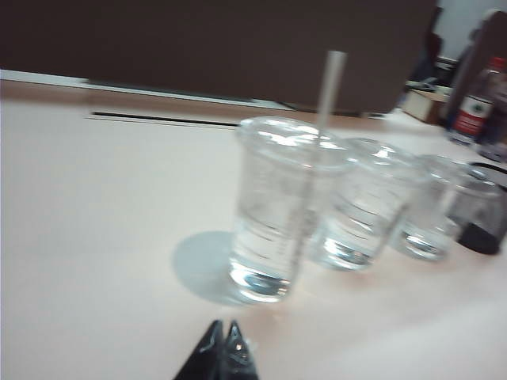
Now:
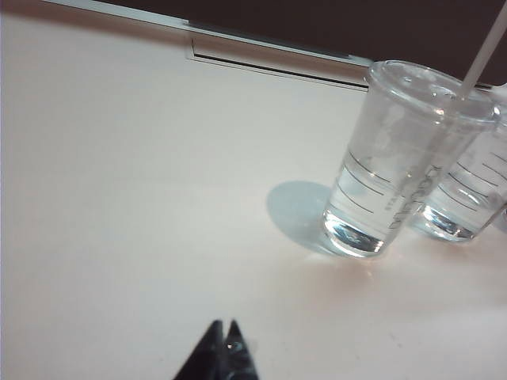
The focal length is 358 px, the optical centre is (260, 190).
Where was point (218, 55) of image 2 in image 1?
[117, 110]
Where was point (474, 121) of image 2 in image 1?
[333, 169]
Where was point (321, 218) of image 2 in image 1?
[227, 269]
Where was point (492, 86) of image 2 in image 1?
[381, 114]
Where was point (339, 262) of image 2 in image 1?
[249, 311]
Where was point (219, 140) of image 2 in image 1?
[120, 202]
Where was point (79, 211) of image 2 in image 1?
out of view
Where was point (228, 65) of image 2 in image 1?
[129, 120]
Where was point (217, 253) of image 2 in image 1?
[117, 330]
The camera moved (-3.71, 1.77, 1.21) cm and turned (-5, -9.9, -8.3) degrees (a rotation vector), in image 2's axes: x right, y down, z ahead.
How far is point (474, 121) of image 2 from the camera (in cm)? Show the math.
Match in image 1: (333, 169)
Lens distortion: small
Without the rotation = (333, 169) rotated by (5, 9.9, 8.3) degrees = (406, 152)
Parallax in x = 406 - 474 = -68 px
Pixels from centre = 406 - 260 = 146 px
Depth = (focal length * move right - pixels from centre * move ahead) / parallax = (358 * (-3.71) - 146 * 1.21) / (-68) = (-1328.18 - 176.66) / (-68) = -1504.84 / (-68) = 22.1 cm
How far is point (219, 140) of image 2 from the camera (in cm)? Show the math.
Match in image 1: (120, 202)
Lens distortion: small
Without the rotation = (120, 202) rotated by (5, 9.9, 8.3) degrees = (189, 156)
Parallax in x = 189 - 219 = -30 px
Pixels from centre = 189 - 260 = -71 px
Depth = (focal length * move right - pixels from centre * move ahead) / parallax = (358 * (-3.71) - (-71) * 1.21) / (-30) = (-1328.18 - (-85.91)) / (-30) = -1242.27 / (-30) = 41.4 cm
